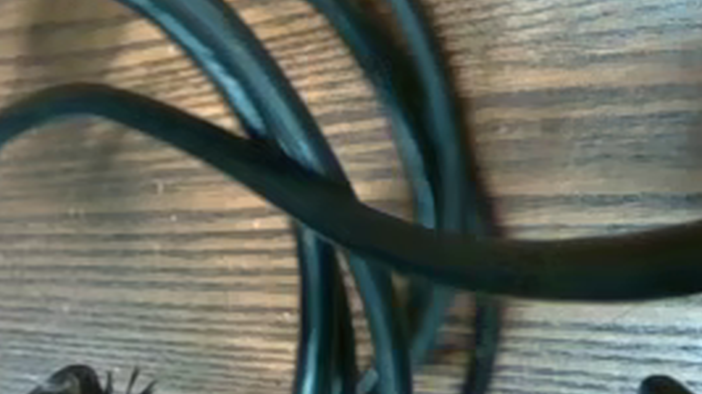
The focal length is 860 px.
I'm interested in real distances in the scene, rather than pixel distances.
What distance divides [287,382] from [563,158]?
0.249ft

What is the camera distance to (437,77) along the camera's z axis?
0.131 meters

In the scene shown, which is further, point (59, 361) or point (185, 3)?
point (59, 361)

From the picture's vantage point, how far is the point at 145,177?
0.173 metres

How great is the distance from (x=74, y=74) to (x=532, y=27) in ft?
0.318

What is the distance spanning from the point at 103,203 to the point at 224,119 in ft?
0.135

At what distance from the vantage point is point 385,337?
0.136 metres

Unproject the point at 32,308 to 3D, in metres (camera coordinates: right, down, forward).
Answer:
(-0.074, 0.026, 0.207)

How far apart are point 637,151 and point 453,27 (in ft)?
0.108

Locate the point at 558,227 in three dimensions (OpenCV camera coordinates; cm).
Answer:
(3.2, 0.5, 13.2)

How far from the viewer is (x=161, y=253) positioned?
17.9 cm

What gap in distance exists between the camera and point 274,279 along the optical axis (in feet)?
0.541

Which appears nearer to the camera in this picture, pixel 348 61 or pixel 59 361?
pixel 348 61

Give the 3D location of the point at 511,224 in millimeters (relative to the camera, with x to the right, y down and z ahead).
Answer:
(26, 4, 136)

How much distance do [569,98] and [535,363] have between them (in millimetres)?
46

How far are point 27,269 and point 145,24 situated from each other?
7.5 centimetres

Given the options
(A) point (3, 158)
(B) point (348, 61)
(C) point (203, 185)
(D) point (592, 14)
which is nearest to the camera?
(D) point (592, 14)

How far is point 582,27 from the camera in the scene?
0.119 metres

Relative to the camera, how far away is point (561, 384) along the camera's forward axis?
0.142 m

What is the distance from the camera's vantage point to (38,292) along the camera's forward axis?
0.204m

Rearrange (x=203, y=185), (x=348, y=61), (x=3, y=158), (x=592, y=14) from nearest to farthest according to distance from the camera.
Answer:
1. (x=592, y=14)
2. (x=348, y=61)
3. (x=203, y=185)
4. (x=3, y=158)

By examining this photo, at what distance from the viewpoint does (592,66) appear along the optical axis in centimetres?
12.0

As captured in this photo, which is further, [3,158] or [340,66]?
[3,158]
